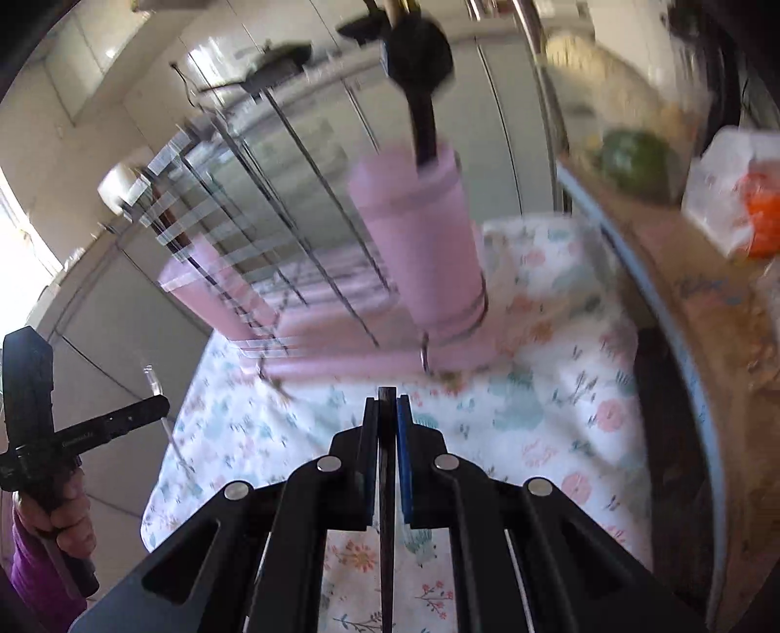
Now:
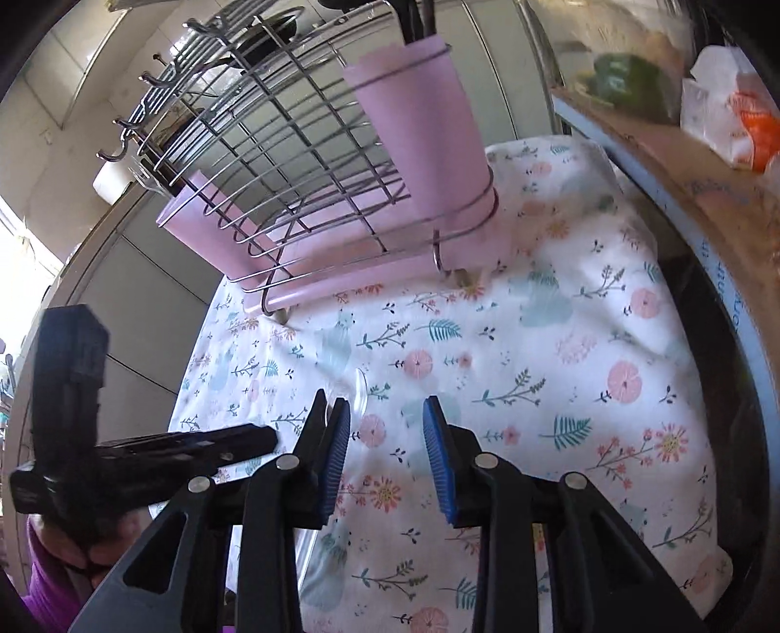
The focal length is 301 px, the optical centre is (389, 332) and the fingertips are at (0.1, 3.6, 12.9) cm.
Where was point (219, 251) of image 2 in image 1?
[218, 315]
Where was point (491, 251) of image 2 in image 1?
[475, 356]
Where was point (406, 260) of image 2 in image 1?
[396, 355]
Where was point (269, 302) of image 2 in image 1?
[265, 368]
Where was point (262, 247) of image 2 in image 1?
[259, 323]
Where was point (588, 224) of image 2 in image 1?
[572, 328]
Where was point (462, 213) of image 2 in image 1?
[451, 322]
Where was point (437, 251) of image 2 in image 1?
[424, 353]
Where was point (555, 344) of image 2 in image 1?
[521, 449]
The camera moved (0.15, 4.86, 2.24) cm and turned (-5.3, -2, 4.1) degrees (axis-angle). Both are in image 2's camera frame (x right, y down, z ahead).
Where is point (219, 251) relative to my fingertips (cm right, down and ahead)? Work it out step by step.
Match in image 1: (218, 315)
Lens distortion: too large to triangulate
Depth ≈ 23.8 cm
Right of the camera ≈ -15.6 cm
Down from the camera ≈ -7.4 cm
Offset = (right, down, depth) - fingertips = (-15.6, -7.4, 23.8) - (0.1, 3.6, 12.9) = (-15.7, -11.0, 10.9) cm
Between the fingers? no
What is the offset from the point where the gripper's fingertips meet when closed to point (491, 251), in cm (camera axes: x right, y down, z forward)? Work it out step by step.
Match in image 1: (475, 356)
Lens distortion: too large to triangulate
Depth ≈ 19.0 cm
Right of the camera ≈ 6.9 cm
Down from the camera ≈ -5.4 cm
Offset = (right, down, depth) - fingertips = (6.9, -5.4, 19.0) - (0.1, 3.6, 12.9) = (6.8, -9.0, 6.1) cm
Between the fingers? no
